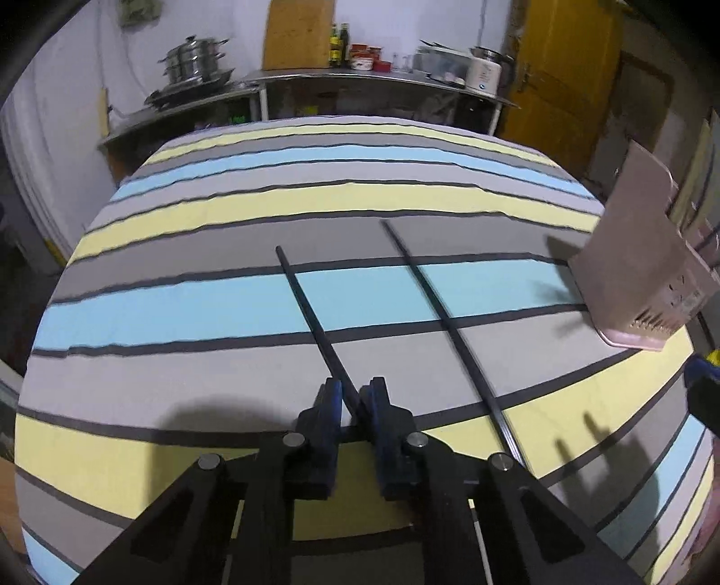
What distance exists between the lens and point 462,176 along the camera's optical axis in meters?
0.27

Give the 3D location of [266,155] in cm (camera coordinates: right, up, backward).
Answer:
(-10.4, 18.5, -27.0)

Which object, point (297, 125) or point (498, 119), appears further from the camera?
point (498, 119)

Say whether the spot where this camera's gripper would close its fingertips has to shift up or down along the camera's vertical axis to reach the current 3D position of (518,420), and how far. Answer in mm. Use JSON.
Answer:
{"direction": "down", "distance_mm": 22}

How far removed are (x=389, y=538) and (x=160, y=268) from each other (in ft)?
0.71

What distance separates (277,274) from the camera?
16.6 centimetres

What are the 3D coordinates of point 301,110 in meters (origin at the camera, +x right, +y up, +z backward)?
(-0.266, 0.988, -1.056)

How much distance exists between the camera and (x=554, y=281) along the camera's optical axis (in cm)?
18.3

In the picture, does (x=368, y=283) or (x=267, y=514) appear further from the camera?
(x=368, y=283)

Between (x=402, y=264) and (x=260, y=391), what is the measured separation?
0.12m

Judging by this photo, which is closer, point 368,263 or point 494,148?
point 368,263

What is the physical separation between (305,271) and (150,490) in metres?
0.16

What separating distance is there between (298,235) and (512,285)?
158 millimetres

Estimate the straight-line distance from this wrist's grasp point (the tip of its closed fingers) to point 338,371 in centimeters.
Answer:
1.2

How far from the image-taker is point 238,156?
27.0 centimetres

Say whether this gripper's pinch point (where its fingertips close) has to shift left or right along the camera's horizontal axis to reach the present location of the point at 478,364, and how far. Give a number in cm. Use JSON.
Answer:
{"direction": "right", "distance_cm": 6.6}

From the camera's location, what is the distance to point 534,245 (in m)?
0.21

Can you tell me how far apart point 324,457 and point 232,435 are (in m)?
0.06

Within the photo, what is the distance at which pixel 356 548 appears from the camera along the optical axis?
0.09 metres

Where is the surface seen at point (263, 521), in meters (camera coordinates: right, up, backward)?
(-0.021, -0.047, -0.047)

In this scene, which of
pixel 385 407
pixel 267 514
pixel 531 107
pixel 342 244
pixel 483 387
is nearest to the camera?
pixel 267 514

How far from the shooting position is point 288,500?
62 mm

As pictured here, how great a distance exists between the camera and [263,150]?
10.98 inches

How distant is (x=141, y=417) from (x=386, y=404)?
128mm

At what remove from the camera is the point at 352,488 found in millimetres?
103

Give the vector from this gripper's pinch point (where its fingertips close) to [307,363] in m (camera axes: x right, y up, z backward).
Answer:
(-0.024, 0.010, -0.005)

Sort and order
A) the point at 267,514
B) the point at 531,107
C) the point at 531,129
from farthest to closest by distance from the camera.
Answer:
the point at 531,129
the point at 531,107
the point at 267,514
